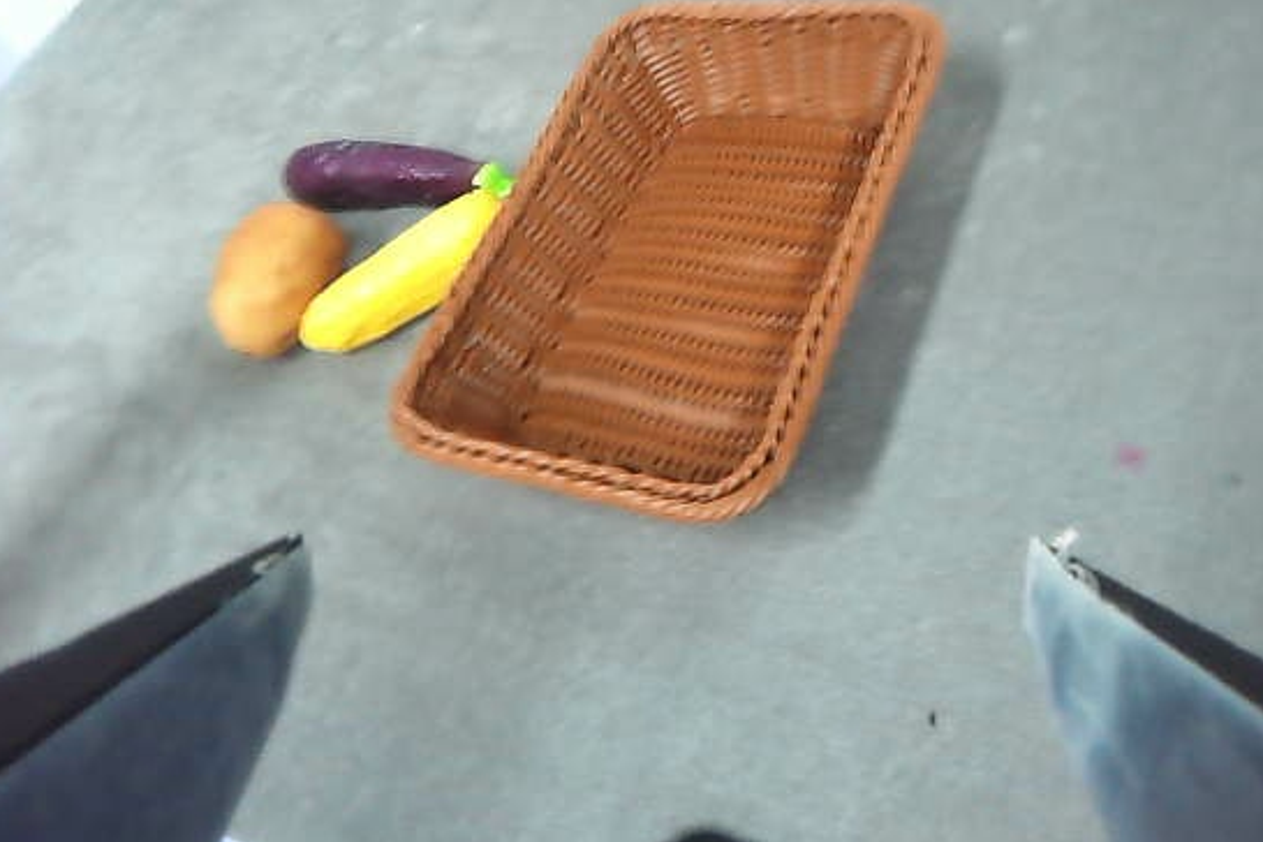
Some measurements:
1. With the woven basket at pixel (625, 350) in the right hand and the potato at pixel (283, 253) in the left, each pinched across its width, which hand has the smaller gap between its fingers, left arm or right arm?
Left arm.
2. Which would take fewer copies to span the length of a table: the slim dark purple eggplant or the woven basket at pixel (625, 350)?
The woven basket.
3. If we cropped this photo down to only its right half, would the potato still be in it?
No.
4. If the robot kept only the left half of the image, would the potato still be visible?
Yes.
